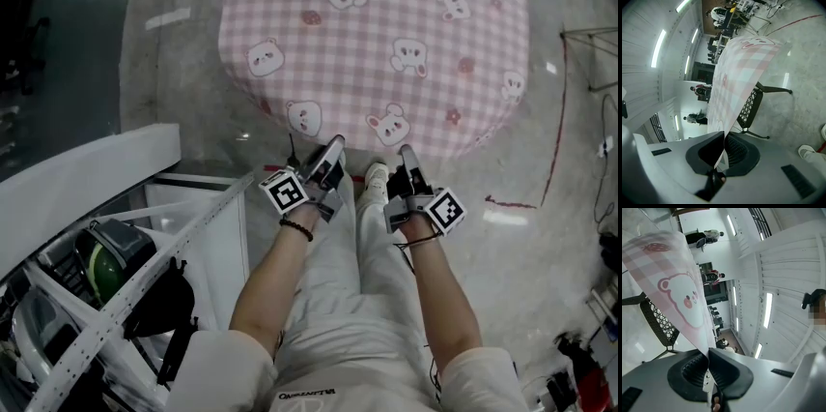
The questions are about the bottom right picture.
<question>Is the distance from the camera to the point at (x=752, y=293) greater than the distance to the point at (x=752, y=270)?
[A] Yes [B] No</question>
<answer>A</answer>
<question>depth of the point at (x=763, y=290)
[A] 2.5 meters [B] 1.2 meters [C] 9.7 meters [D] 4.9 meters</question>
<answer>A</answer>
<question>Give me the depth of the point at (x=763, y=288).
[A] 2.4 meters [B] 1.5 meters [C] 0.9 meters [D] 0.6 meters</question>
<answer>A</answer>
